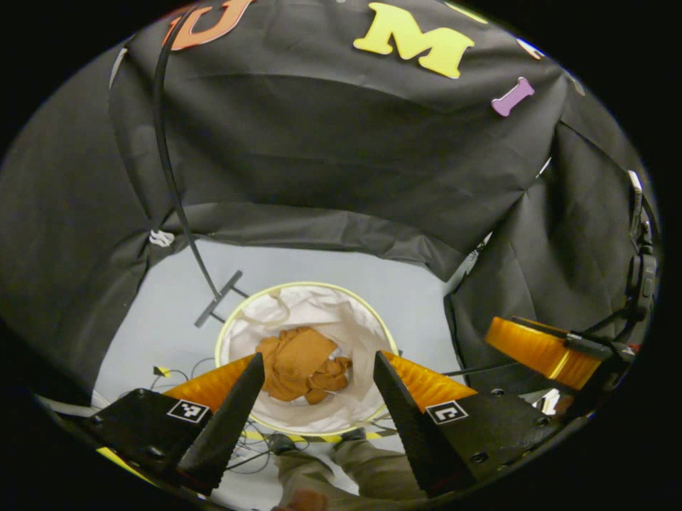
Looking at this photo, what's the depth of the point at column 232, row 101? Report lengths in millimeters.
Close to 461 mm.
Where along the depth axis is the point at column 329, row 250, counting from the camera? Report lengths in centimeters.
The point at column 329, row 250 sits about 114.9 cm away.
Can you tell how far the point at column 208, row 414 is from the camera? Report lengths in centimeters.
About 6.2 cm.
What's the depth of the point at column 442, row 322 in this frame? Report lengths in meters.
Looks like 1.019 m.
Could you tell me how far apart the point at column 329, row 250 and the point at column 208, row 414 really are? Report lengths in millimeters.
Just about 1092 mm.
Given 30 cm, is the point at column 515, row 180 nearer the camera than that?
no
